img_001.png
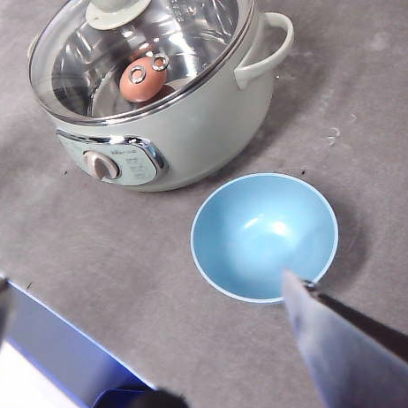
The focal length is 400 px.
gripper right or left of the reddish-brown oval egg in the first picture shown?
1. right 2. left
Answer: 1. right
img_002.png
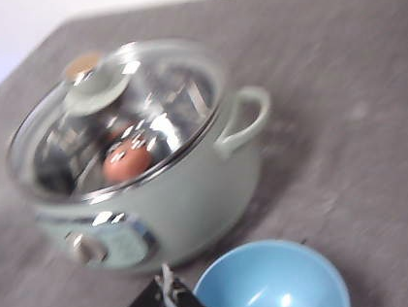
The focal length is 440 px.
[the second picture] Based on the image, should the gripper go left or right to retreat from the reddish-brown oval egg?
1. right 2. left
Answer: 1. right
